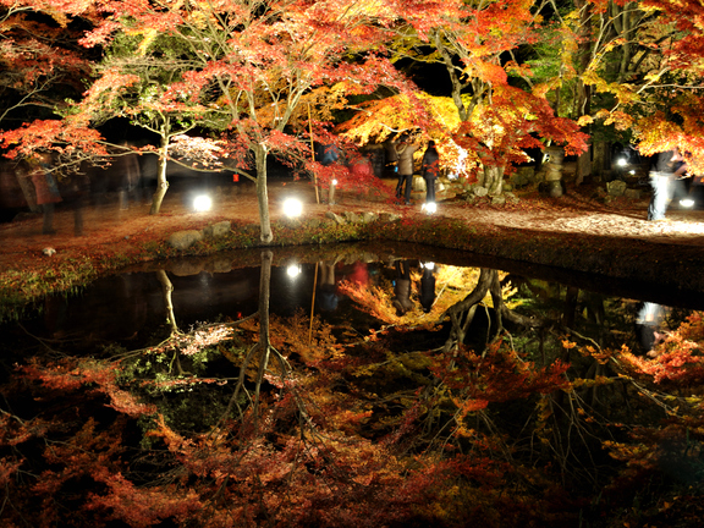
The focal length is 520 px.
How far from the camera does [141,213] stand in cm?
1352

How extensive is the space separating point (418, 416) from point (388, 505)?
1414mm

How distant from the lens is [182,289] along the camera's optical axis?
358 inches

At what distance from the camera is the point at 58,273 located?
887 centimetres

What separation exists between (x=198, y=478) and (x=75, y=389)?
234 cm

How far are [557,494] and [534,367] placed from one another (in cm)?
236

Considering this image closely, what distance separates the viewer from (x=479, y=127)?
13.7 meters

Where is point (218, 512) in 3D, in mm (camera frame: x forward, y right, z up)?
(3799, -983, -1826)

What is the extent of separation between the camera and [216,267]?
412 inches

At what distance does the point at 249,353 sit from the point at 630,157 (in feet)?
62.5

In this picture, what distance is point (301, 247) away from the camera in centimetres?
1186

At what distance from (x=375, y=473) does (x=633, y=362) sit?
3.72m

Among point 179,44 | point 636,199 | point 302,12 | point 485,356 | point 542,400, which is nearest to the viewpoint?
point 542,400

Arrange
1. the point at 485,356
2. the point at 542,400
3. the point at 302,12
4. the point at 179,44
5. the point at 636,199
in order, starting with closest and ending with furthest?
the point at 542,400 < the point at 485,356 < the point at 302,12 < the point at 179,44 < the point at 636,199

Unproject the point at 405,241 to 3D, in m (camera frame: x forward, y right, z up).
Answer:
(12.36, 1.26, 0.54)

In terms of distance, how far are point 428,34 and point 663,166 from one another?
6.49 metres

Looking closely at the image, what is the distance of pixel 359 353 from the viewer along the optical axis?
6575 mm

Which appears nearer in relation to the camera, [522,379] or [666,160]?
[522,379]

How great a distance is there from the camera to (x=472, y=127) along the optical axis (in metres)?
13.2

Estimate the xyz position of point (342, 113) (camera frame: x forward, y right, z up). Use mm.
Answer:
(18295, -325, 5323)

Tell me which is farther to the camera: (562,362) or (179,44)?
(179,44)

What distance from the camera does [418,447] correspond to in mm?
4725

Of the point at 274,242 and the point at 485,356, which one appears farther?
the point at 274,242
